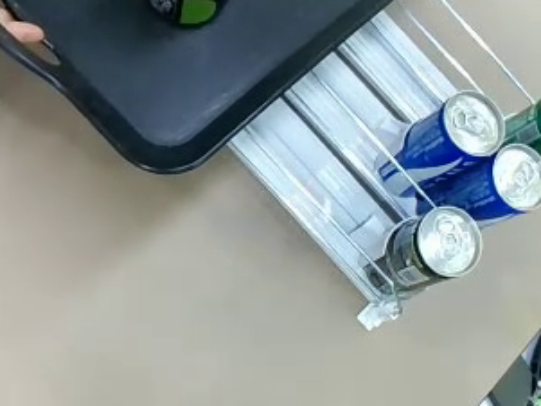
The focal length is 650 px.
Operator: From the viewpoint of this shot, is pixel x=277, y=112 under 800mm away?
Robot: Yes.
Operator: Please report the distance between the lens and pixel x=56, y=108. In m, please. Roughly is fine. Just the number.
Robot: 0.54
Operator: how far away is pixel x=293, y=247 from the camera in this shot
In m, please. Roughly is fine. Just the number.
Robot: 0.56
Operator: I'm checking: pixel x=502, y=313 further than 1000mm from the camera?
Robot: No.
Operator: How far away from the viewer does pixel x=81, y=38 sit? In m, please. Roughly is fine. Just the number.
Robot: 0.44
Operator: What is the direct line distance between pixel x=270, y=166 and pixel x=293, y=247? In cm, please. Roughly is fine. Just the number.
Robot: 7
